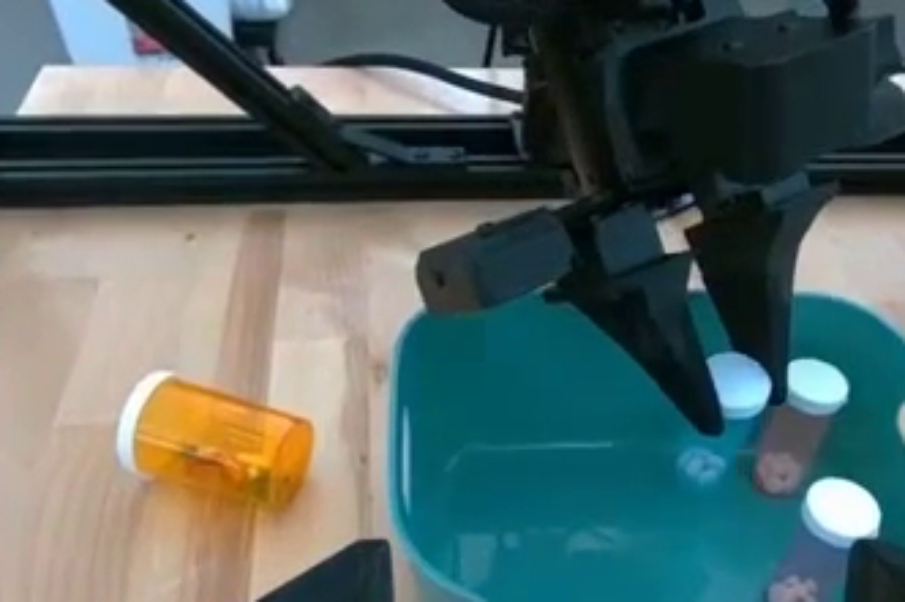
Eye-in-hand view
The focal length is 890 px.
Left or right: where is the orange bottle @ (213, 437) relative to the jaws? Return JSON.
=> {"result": "left"}
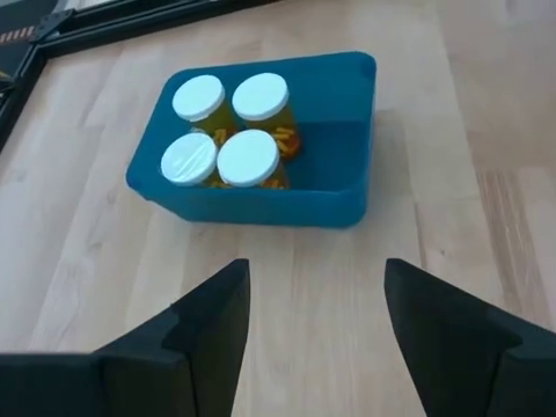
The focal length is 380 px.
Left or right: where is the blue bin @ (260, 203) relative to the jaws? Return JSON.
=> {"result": "left"}
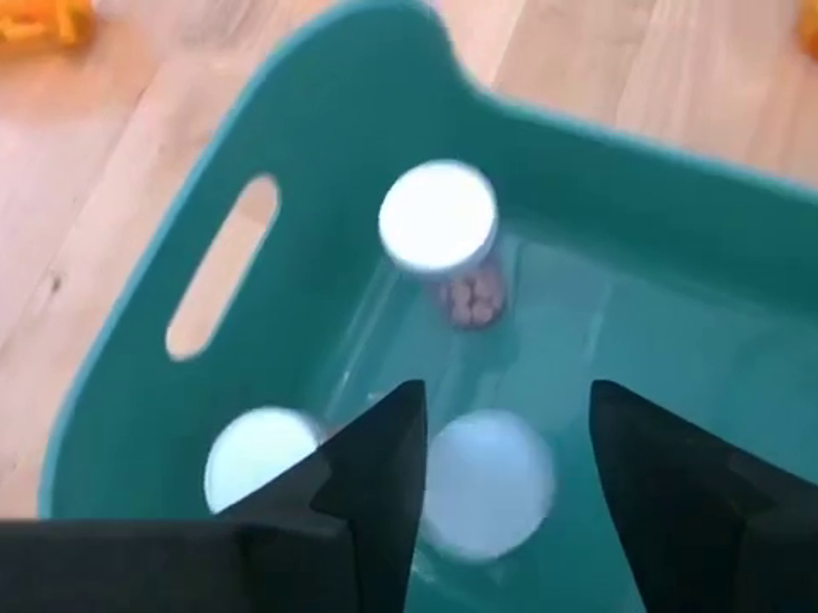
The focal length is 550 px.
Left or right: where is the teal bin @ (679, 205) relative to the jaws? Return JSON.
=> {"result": "right"}
